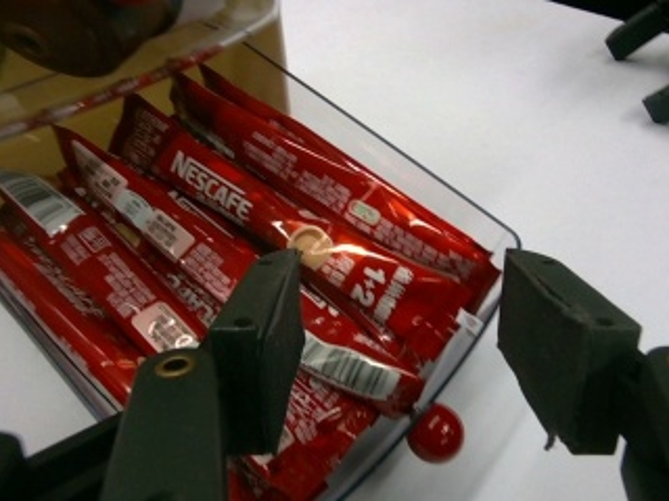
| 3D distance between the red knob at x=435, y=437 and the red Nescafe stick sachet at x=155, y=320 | 8.7 cm |
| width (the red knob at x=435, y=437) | 1.6 cm |
